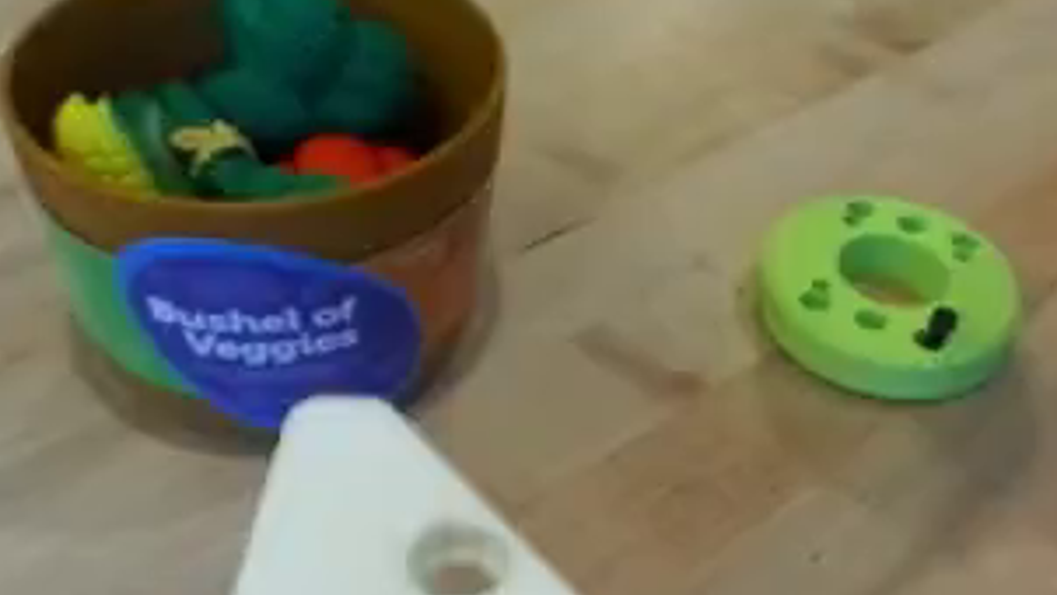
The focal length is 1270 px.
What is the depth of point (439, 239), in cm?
34.4
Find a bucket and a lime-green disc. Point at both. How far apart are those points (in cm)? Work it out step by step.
Bucket: at (253, 302), depth ≈ 32.4 cm
Lime-green disc: at (890, 292), depth ≈ 44.7 cm
Difference in the image plane ≈ 18.8 cm
Depth difference = 44.7 - 32.4 = 12.3 cm
Straight-line distance = √(difference in the image plane² + depth difference²) = √(18.8² + 12.3²) = 22.5 cm
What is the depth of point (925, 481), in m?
0.385
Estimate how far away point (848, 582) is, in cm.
35.4
